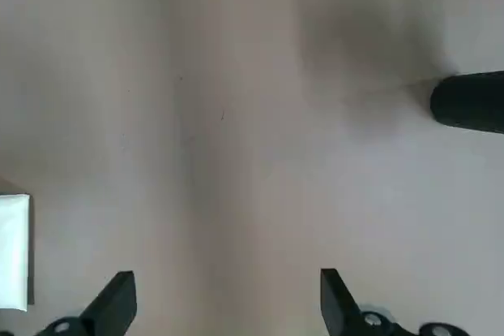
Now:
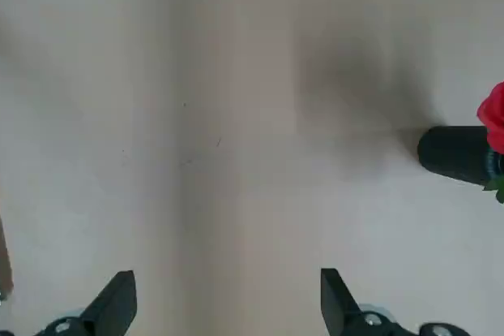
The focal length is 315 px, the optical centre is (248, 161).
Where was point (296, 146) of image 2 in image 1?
[303, 112]
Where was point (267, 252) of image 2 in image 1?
[282, 224]
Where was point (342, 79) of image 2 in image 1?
[347, 35]
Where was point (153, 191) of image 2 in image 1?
[157, 174]
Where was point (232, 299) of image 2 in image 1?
[251, 273]
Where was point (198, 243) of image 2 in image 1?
[211, 222]
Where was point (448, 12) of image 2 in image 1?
out of view
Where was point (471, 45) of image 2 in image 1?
out of view
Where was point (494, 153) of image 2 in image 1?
out of view
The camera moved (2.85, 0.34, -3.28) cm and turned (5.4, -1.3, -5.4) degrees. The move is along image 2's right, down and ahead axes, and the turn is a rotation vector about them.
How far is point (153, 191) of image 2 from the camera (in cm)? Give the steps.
In image 1: (157, 174)
Lens distortion: small
Without the rotation = (157, 174) rotated by (-5.4, 1.3, 5.4) degrees = (162, 195)
Shift in x = 162 - 153 = 9 px, too small to triangulate
Depth ≈ 64.3 cm
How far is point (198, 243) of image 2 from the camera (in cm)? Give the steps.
In image 1: (211, 222)
Lens distortion: small
Without the rotation = (211, 222) rotated by (-5.4, 1.3, 5.4) degrees = (210, 250)
Shift in x = 210 - 198 = 12 px
Pixels from centre = 210 - 248 = -38 px
Depth = (focal length · move right - pixels from centre · move ahead) / shift = (315 · 2.85 - (-38) · (-3.28)) / 12 = (897.75 - 124.64) / 12 = 773.11 / 12 = 64.4 cm
